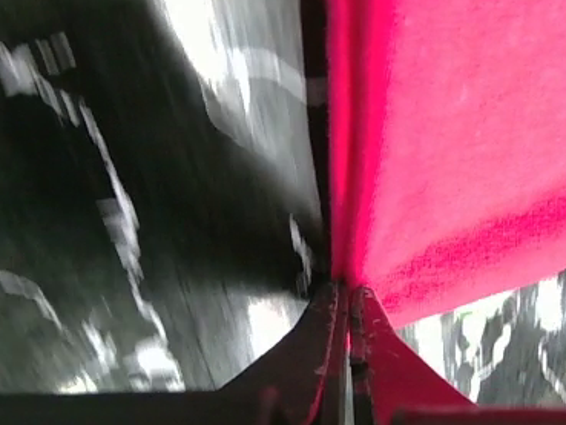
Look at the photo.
**how about pixel (467, 95), is it farther than 2 in from the camera
Return JSON.**
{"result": true}

**Please verify whether the lens is less than 10 in from pixel (125, 180). Return JSON.**
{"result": true}

**Could you estimate how far pixel (431, 102) is from the camera? I need it in inches. Return JSON.**
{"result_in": 5.1}

**Which is farther from the spot the photo was taken from, pixel (121, 19) or pixel (490, 75)? Return JSON.**
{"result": "pixel (490, 75)"}

**Depth reading at pixel (394, 37)? I need it in inches. Return JSON.**
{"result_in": 4.7}

**Tell me the distance from the viewpoint to pixel (160, 214). I need it in inches. Return JSON.**
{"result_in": 4.9}

**Report the point-to-point distance between pixel (431, 102) and pixel (125, 180). I need it in inches. Return JSON.**
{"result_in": 2.6}

